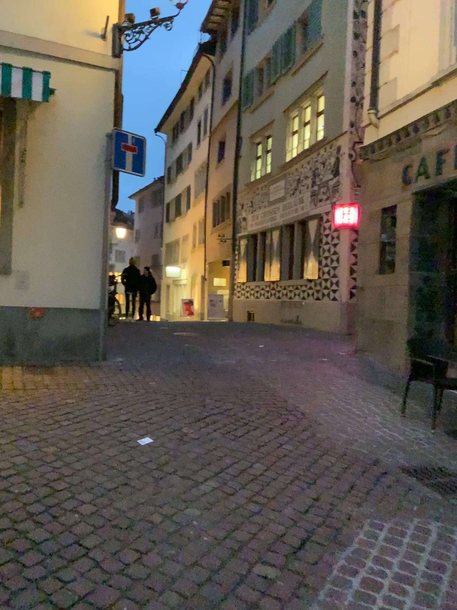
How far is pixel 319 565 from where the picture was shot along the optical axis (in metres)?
2.41

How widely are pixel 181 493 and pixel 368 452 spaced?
175cm

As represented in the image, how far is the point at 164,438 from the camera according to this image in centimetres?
388

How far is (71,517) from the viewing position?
8.54 ft

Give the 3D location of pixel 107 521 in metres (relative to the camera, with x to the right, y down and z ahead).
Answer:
(-0.62, 1.15, 2.59)

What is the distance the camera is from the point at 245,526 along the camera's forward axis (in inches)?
106

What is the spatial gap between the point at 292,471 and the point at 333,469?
33 cm

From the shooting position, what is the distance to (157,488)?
3.02 metres

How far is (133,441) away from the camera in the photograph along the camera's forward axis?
12.3 feet

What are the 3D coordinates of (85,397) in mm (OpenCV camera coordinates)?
(-1325, 929, 4719)

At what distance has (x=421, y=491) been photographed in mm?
3406

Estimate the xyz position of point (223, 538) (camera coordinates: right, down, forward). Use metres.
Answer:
(-0.02, 1.22, 2.57)

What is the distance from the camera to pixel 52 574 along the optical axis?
2.14 meters

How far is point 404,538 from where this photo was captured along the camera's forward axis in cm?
272
